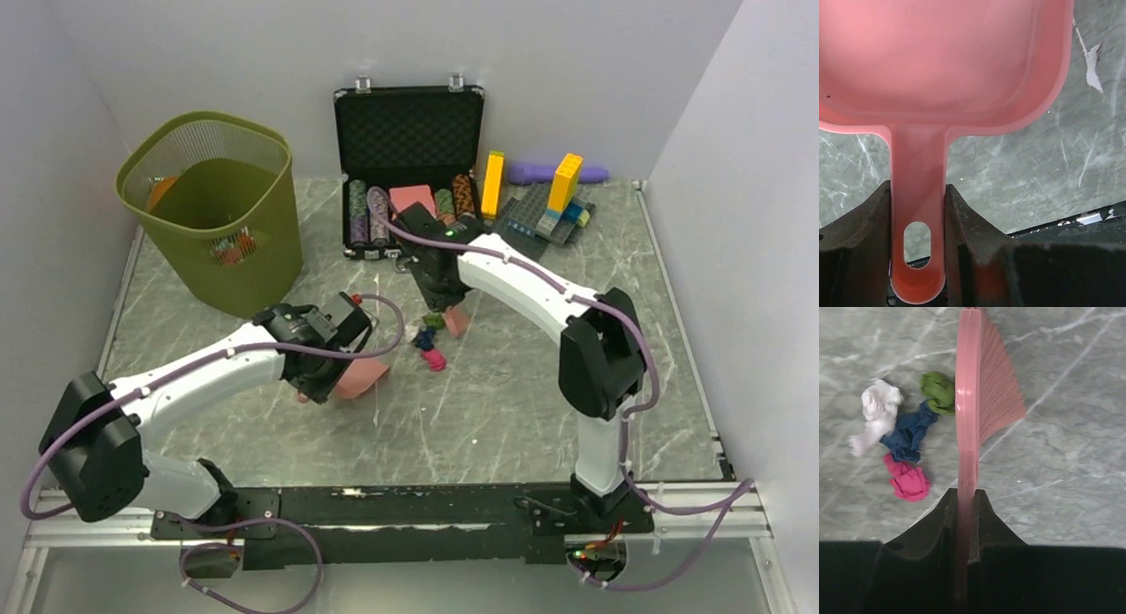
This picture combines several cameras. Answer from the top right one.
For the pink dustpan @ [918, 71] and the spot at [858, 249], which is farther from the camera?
the pink dustpan @ [918, 71]

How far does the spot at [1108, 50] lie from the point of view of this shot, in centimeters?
18.5 cm

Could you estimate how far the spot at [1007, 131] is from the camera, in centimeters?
12.5 cm

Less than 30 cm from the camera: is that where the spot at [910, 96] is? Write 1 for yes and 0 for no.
1

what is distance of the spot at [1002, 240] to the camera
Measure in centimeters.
7.7 cm

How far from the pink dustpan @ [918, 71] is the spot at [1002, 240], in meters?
0.091 m

